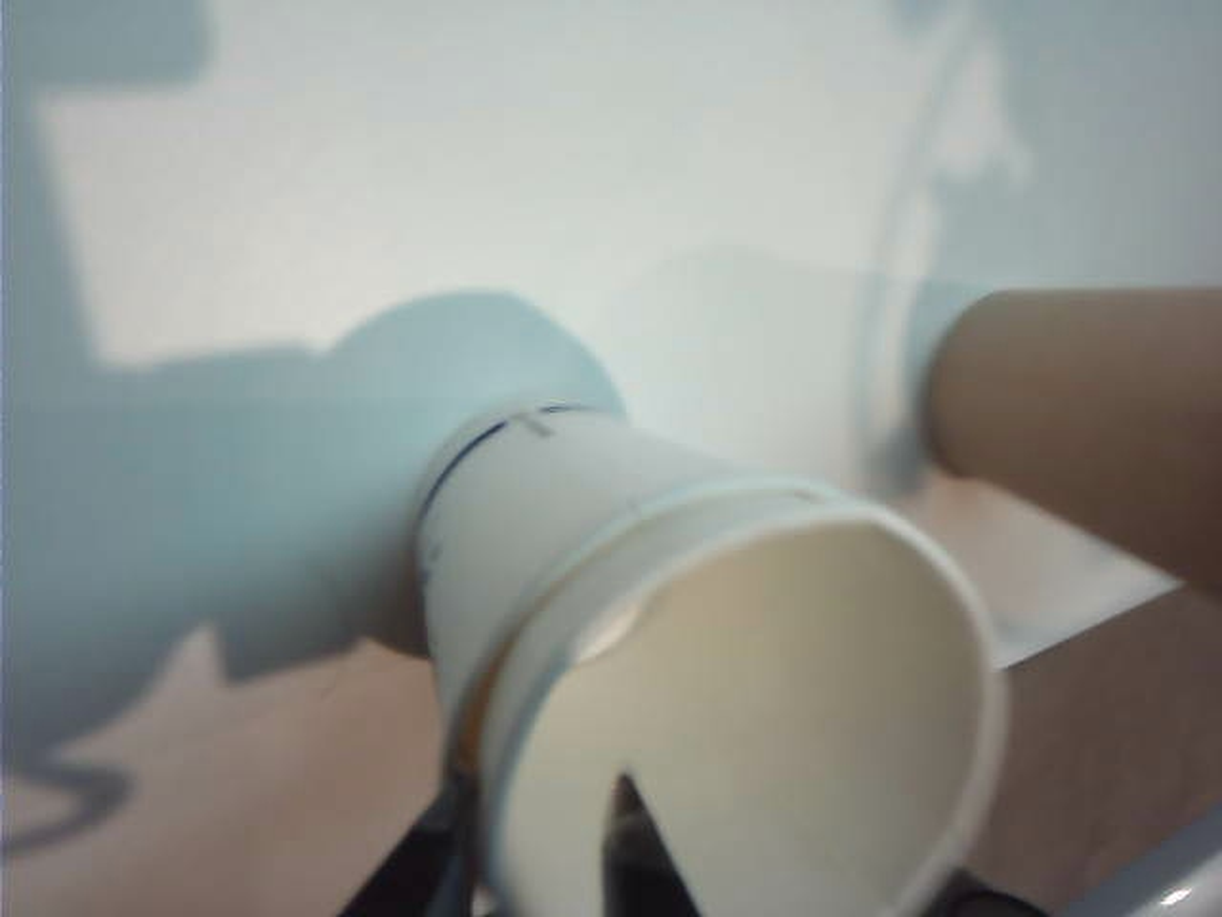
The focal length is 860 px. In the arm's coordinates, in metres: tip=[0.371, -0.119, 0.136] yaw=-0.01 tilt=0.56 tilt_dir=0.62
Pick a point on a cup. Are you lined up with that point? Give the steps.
Cup: at (764, 709)
Spot straight below the gripper: (502, 750)
Gap right in the picture ≈ 0.061 m
Gap up in the picture ≈ -0.019 m (as if seen from straight overhead; perspective puts the point's pixel above the landing spot)
Picture right, in the arm's axes = (cos(yaw), sin(yaw)) = (cos(-0.01), sin(-0.01)) = (1.000, -0.010)
Picture up, in the arm's axes = (-sin(yaw), cos(yaw)) = (0.010, 1.000)
Move = gap right × picture right + gap up × picture up = 0.061 × (1.000, -0.010) + (-0.019) × (0.010, 1.000) = (0.061, -0.020) m
New position = tip + move = (0.371, -0.119) + (0.061, -0.020) = (0.432, -0.139) m
Length of the move = √(0.061² + (-0.020)²) = 0.064 m
Lined up (within 0.02 m)? 0.064 ≥ 0.02, so no
